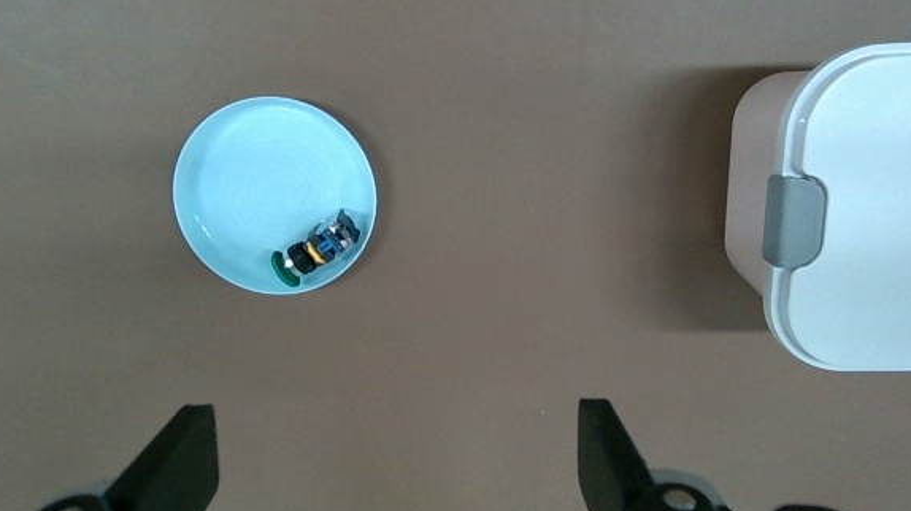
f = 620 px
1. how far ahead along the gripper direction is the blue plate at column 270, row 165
0.404 metres
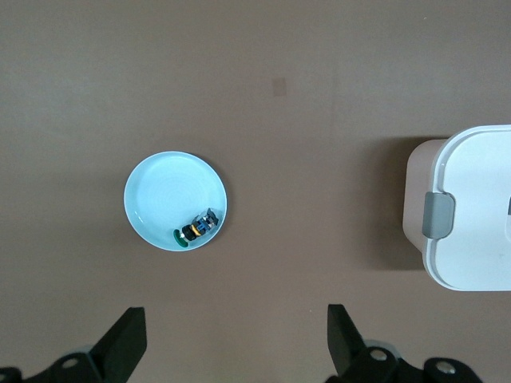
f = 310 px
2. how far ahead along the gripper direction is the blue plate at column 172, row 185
0.400 metres
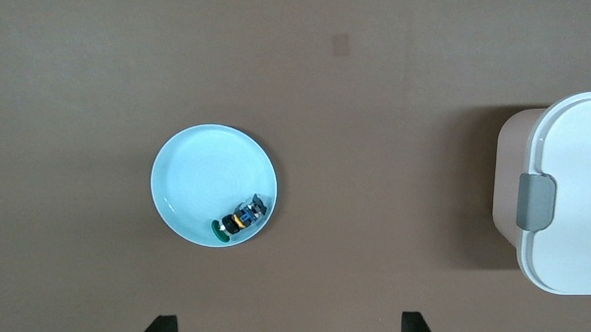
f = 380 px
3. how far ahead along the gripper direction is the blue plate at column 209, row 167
0.400 metres
